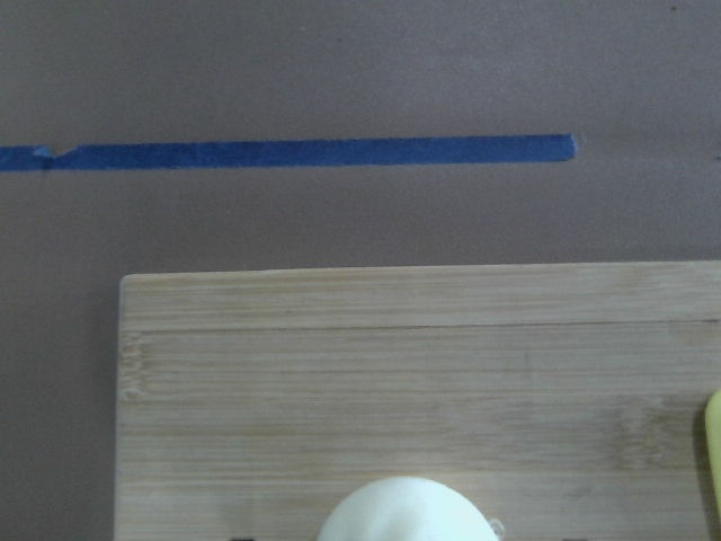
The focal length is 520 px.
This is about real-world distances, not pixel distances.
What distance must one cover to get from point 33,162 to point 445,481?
0.190 metres

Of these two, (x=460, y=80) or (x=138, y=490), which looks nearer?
(x=138, y=490)

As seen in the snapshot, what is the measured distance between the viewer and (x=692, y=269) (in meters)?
0.169

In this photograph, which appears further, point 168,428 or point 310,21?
point 310,21

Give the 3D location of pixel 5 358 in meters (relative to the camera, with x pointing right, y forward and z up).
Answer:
(-0.133, 0.193, -0.034)

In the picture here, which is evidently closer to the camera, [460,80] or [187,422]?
[187,422]

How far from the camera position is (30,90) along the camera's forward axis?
20.2 cm

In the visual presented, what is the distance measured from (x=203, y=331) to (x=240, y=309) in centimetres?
1.5

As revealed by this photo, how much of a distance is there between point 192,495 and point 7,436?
0.079 meters

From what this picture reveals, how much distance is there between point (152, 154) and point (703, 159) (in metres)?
0.203

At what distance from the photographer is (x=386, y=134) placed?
0.194 metres

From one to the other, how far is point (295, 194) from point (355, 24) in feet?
0.228

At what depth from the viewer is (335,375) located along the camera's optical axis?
17.1 centimetres

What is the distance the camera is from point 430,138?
0.194 metres

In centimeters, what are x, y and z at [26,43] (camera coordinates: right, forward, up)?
(-13.2, 20.4, 8.9)

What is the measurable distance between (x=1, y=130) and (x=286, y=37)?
11.6 cm

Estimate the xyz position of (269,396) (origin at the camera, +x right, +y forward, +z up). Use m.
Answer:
(-0.030, 0.171, -0.042)

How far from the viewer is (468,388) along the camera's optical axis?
168 millimetres

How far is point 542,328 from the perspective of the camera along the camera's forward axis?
16.9 cm

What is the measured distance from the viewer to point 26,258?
19.6cm

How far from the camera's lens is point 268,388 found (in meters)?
0.172
